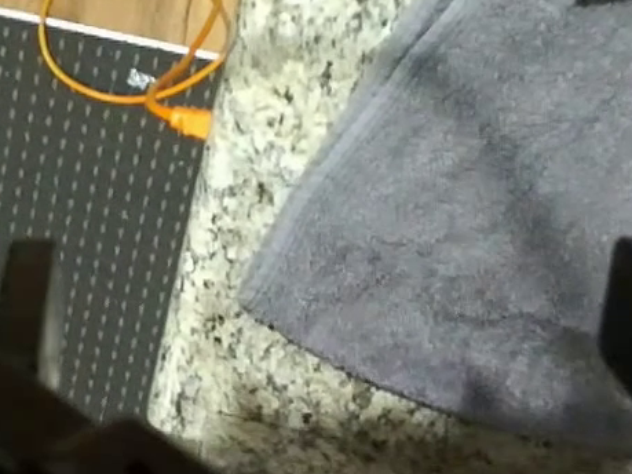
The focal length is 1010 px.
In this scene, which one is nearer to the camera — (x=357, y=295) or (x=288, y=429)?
(x=357, y=295)

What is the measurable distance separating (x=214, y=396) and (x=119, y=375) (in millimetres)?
999

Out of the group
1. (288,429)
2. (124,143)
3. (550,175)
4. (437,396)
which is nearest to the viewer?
(550,175)

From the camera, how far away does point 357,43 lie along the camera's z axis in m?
0.452

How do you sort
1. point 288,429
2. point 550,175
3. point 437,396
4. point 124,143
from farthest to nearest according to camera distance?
1. point 124,143
2. point 288,429
3. point 437,396
4. point 550,175

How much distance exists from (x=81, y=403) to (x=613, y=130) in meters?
1.191

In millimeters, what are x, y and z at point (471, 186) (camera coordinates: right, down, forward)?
(67, -23, 462)

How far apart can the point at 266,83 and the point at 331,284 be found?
0.318 feet

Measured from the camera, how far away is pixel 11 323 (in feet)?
0.412

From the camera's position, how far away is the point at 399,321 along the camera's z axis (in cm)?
49.0

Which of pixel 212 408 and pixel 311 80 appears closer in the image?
pixel 311 80

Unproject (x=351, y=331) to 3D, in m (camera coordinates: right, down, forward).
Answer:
(0.015, 0.044, 0.485)

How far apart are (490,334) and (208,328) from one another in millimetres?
133

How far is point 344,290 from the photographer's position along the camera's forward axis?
47.7 centimetres

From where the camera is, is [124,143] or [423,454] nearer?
[423,454]

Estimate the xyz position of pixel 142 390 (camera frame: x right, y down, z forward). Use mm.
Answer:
(-258, 228, 1489)

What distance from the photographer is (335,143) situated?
460 millimetres

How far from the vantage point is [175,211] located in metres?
1.377

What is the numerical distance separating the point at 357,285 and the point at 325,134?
0.072 metres

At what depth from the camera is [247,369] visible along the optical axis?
513mm

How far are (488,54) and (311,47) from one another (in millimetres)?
75

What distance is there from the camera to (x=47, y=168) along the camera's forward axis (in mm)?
1350

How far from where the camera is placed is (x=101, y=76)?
1300 millimetres
